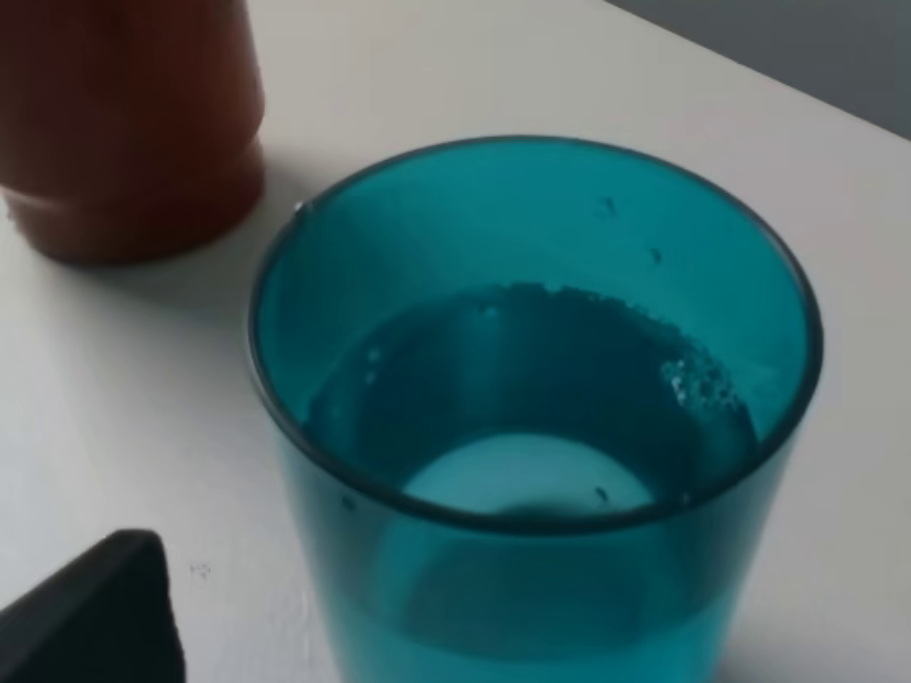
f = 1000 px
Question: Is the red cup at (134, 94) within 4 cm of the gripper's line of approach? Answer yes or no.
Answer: No.

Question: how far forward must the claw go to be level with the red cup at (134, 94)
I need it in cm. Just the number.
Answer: 14.7

